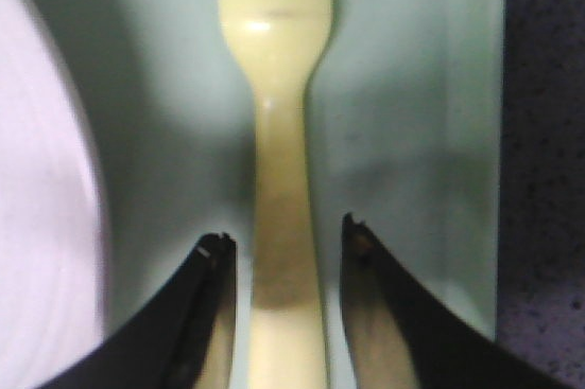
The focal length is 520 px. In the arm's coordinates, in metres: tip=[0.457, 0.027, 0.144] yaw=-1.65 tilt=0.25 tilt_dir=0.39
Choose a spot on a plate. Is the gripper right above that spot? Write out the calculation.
Plate: at (22, 250)
Where the gripper would land: (294, 248)
Gap right in the picture ~ -0.073 m
Gap up in the picture ~ -0.002 m
Picture right, in the arm's axes = (cos(yaw), sin(yaw)) = (cos(-1.65), sin(-1.65)) = (-0.079, -0.997)
Picture up, in the arm's axes = (-sin(yaw), cos(yaw)) = (0.997, -0.079)
Move = gap right * picture right + gap up * picture up = -0.073 * (-0.079, -0.997) + (-0.002) * (0.997, -0.079) = (0.004, 0.073) m
New position = tip + move = (0.457, 0.027) + (0.004, 0.073) = (0.461, 0.100) m
Length of the move = sqrt(0.004**2 + 0.073**2) = 0.073 m
Lined up (within 0.02 m)? 0.073 >= 0.02, so no
